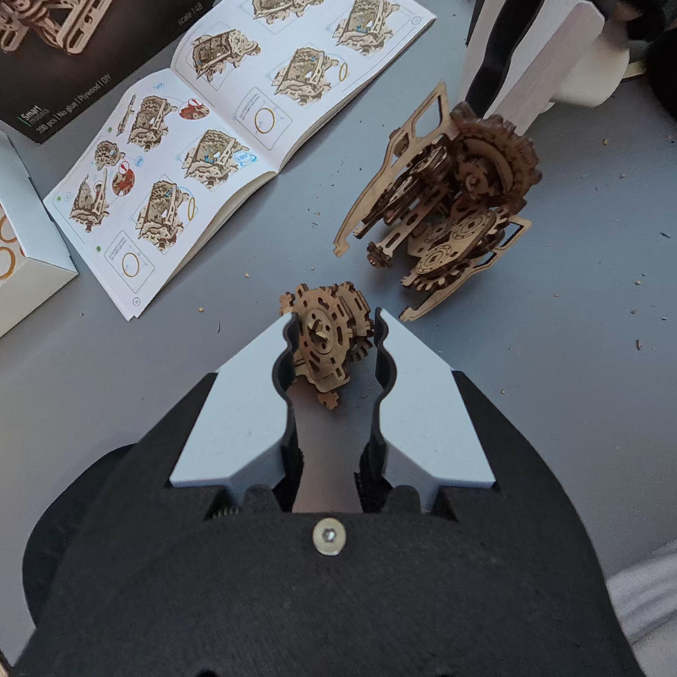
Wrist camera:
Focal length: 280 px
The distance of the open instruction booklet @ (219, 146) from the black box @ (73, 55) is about 5.4 in.
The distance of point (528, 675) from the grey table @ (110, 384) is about 10.0 in.
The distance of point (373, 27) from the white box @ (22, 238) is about 11.3 in.
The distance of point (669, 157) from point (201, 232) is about 11.2 in.
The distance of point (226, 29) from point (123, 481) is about 12.3 in.
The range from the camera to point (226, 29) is 8.6 in.
